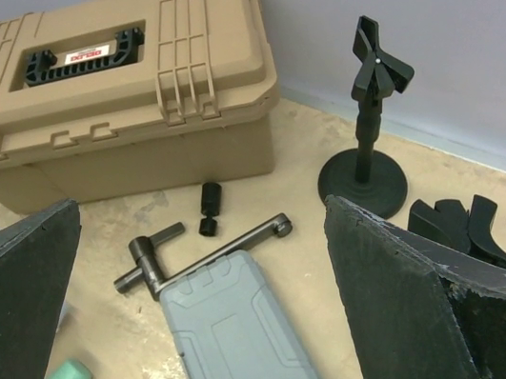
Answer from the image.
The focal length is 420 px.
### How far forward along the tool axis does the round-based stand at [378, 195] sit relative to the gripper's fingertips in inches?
9.2

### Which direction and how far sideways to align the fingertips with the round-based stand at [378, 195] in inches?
8.7 to the right

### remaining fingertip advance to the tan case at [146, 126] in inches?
9.8

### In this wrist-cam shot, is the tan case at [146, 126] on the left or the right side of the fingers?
left

